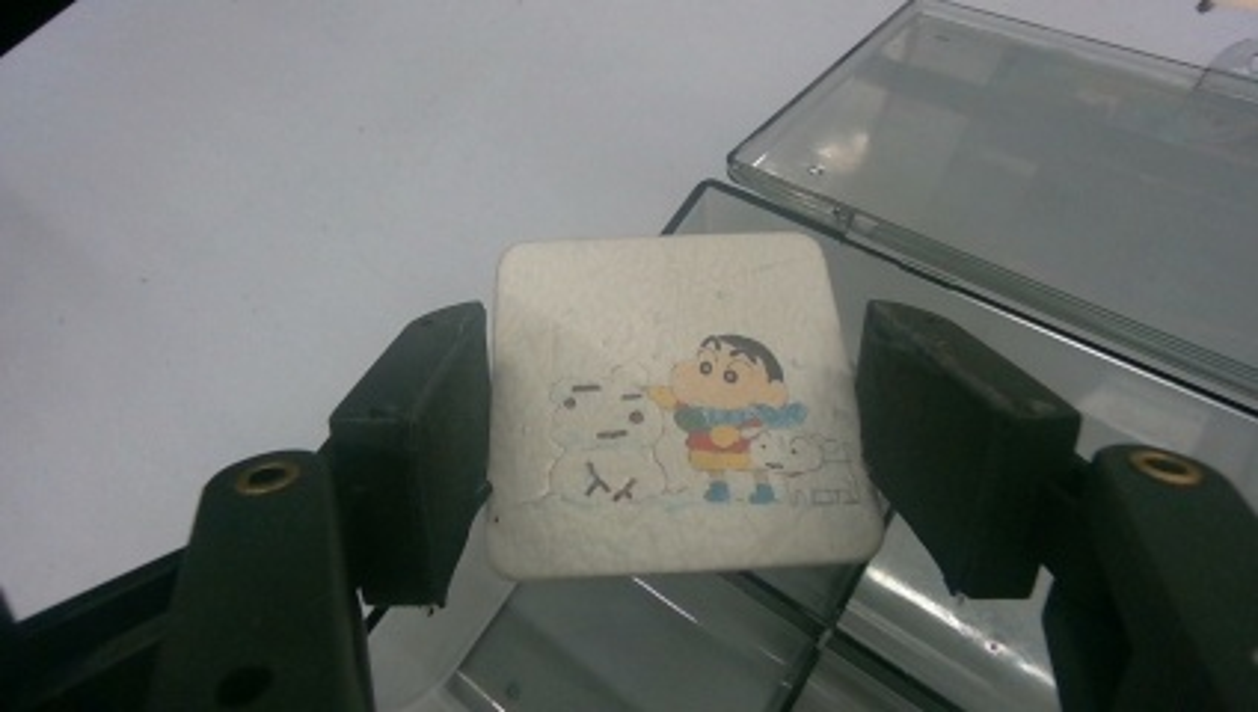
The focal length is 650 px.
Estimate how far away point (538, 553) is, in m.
0.081
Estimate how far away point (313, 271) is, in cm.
19.8
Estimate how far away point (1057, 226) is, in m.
0.164
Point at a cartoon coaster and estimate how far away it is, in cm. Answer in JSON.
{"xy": [674, 437], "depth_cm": 8.7}
